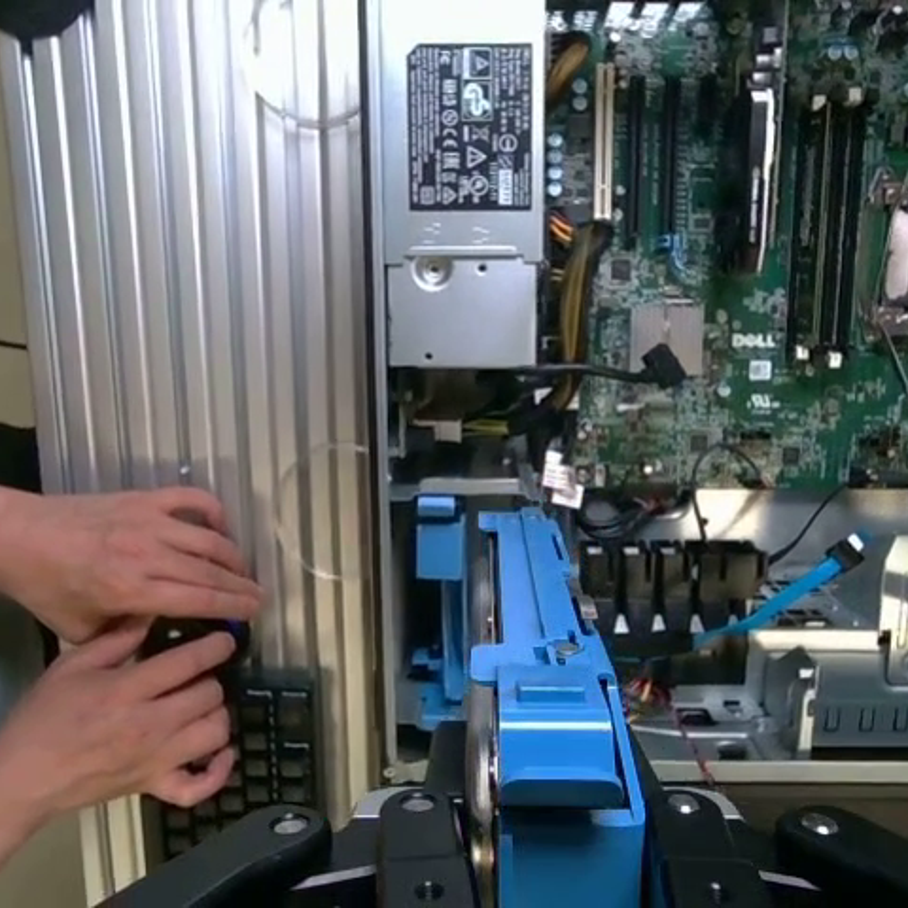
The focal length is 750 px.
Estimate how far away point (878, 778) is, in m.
0.345
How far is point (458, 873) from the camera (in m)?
0.084
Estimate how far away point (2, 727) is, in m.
0.423
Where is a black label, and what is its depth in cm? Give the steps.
Location: (468, 89)
Endpoints: (470, 46), (470, 209)
Size in pixels = 209 - 46 = 163 px
Actual size: about 6.3 cm
Depth = focal length * actual size / size in pixels = 750 * 6.3 / 163 = 29.0 cm
